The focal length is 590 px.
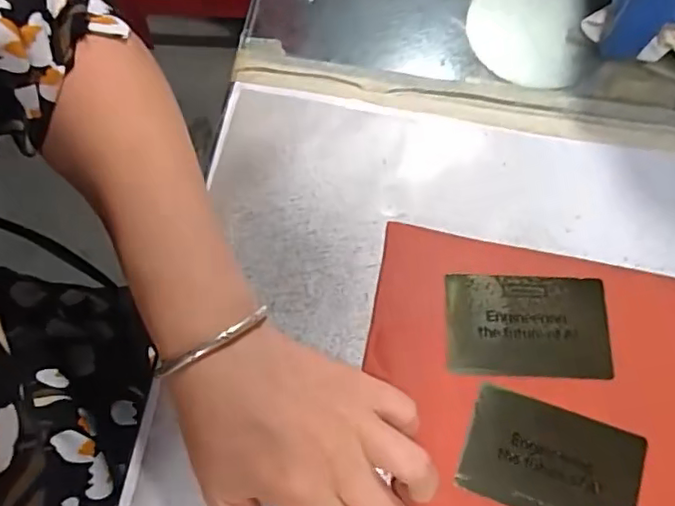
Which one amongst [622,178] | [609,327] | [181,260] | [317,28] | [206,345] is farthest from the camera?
[317,28]

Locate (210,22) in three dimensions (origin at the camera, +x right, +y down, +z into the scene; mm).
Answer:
(-273, -496, 1249)

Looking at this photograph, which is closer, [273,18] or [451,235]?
[451,235]

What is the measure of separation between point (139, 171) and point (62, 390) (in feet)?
0.490

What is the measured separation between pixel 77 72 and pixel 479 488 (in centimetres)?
28.0

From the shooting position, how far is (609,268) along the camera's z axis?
326 mm

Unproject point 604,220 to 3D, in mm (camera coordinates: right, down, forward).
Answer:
(151, -18, 336)

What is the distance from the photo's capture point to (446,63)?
1.220 ft

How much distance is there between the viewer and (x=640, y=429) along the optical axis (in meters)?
0.298

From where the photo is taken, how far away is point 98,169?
0.924 ft

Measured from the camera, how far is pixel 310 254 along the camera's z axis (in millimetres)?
329

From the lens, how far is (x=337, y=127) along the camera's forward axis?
0.353 m

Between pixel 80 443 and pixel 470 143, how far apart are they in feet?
0.925

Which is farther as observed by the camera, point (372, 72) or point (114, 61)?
point (372, 72)

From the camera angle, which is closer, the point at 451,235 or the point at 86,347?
the point at 451,235

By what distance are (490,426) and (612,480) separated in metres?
0.062

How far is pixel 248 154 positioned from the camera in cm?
34.5

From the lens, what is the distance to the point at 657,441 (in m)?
0.297

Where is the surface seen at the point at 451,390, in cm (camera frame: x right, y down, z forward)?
(5.7, 6.9, 30.1)

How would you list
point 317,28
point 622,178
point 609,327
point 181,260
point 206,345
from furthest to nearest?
point 317,28, point 622,178, point 609,327, point 181,260, point 206,345

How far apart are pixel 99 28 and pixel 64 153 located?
65 millimetres

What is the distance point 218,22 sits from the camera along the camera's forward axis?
124.7 cm

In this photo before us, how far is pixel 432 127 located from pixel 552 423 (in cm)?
17.7
